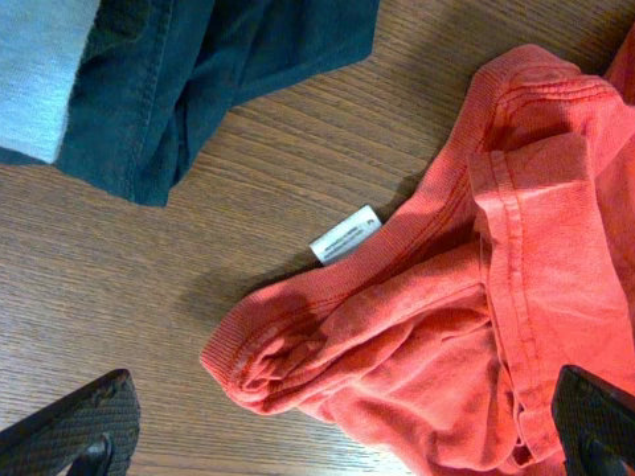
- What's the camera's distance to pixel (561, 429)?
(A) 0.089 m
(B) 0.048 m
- A
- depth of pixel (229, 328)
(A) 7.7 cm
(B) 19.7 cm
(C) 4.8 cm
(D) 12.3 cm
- B
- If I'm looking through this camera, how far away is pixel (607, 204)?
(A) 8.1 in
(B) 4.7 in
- A
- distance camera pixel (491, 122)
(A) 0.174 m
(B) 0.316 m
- A
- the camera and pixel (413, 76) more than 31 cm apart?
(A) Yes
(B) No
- B
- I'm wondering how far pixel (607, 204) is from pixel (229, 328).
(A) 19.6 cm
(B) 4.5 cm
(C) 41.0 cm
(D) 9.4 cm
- A
